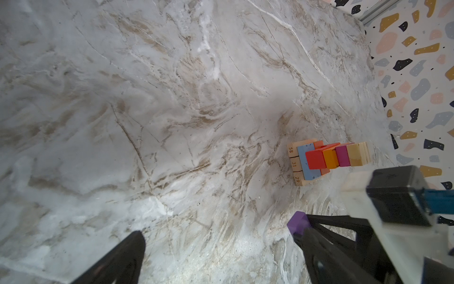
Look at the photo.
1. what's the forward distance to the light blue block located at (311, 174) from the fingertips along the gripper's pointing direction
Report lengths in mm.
174 mm
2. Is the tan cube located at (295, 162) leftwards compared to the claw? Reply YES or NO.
NO
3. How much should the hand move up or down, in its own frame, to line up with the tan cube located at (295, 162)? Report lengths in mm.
Down 69 mm
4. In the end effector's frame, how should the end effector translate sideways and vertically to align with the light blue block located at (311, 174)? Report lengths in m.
Right 0.156 m, then down 0.080 m
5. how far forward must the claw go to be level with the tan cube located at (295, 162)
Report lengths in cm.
19.5 cm
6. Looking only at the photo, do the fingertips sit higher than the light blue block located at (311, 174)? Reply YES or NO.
NO
